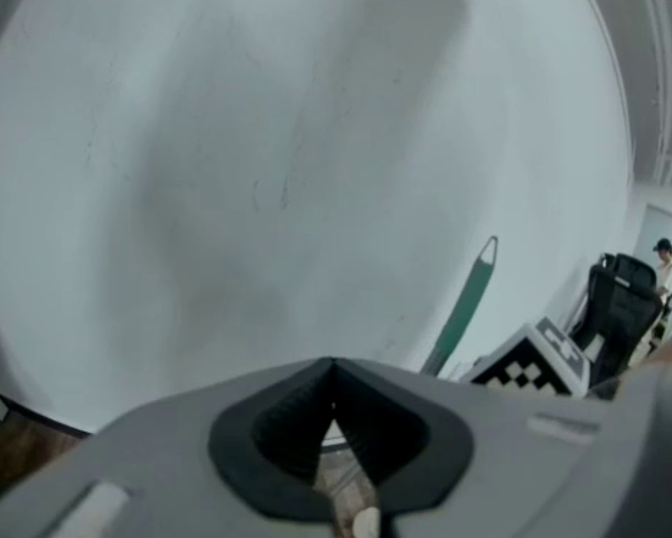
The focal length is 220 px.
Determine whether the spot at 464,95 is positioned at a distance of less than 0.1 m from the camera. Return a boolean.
false
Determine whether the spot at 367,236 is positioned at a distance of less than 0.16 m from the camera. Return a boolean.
false
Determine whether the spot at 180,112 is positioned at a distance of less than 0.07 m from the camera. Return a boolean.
false
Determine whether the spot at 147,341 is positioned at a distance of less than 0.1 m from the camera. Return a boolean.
false
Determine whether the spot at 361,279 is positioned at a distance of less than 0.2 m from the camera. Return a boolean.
false
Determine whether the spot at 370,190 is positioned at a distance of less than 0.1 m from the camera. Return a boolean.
false
